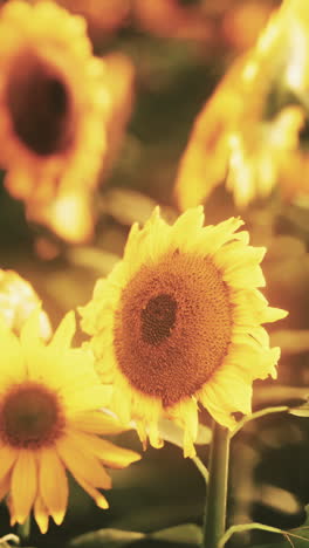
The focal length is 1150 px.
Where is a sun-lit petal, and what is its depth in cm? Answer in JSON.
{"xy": [23, 485], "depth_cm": 77.4}
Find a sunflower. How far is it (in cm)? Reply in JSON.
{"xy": [182, 324], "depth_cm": 73.0}
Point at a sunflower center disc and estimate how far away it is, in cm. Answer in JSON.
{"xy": [173, 327], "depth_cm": 73.1}
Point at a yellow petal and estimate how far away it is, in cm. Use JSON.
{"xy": [53, 484], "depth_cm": 78.0}
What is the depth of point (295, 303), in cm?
86.0
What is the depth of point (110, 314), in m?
0.751
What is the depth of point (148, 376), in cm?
74.5
